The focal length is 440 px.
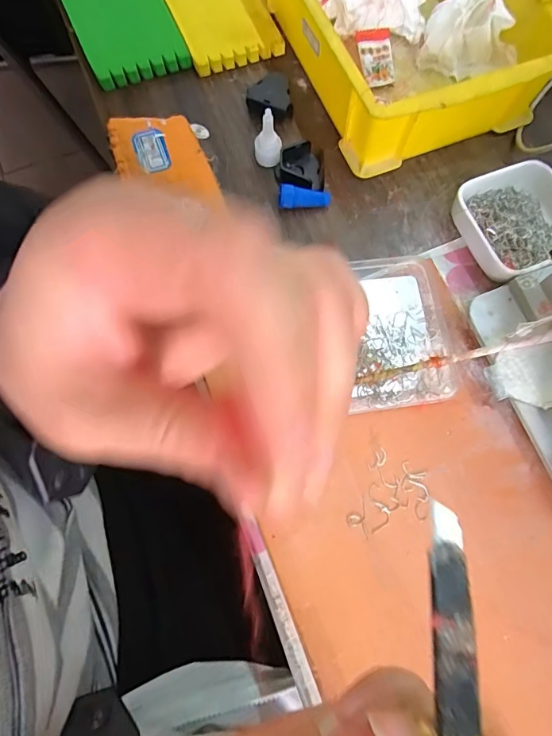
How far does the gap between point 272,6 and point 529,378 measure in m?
0.392

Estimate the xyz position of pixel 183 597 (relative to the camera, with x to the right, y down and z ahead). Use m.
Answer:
(-0.079, 0.201, 0.420)

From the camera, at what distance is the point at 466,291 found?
12.70 inches

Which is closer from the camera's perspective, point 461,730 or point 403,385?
point 461,730

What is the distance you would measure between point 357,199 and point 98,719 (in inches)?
13.59

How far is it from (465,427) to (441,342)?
6.0cm

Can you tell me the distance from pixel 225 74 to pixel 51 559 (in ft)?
1.270

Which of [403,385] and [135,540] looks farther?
[135,540]

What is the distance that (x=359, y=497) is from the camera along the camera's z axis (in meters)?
0.288

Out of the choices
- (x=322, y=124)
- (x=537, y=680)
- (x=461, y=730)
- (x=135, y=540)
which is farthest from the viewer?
(x=135, y=540)

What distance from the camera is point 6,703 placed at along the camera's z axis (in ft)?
0.639

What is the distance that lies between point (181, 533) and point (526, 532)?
11.58 inches

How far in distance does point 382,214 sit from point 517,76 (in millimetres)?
130

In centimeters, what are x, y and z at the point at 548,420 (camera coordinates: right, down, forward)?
(17.7, 3.3, 27.8)

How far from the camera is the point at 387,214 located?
0.341m

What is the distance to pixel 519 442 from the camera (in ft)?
0.966

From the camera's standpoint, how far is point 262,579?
28.1cm

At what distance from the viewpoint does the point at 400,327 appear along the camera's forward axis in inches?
12.28

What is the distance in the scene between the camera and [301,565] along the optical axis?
10.93 inches

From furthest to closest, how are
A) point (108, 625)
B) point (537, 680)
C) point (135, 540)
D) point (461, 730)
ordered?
point (135, 540) → point (108, 625) → point (537, 680) → point (461, 730)

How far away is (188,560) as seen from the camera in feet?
1.410

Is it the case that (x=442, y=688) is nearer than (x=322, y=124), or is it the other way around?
(x=442, y=688)

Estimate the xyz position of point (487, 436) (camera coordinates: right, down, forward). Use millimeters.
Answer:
(144, 45, 295)
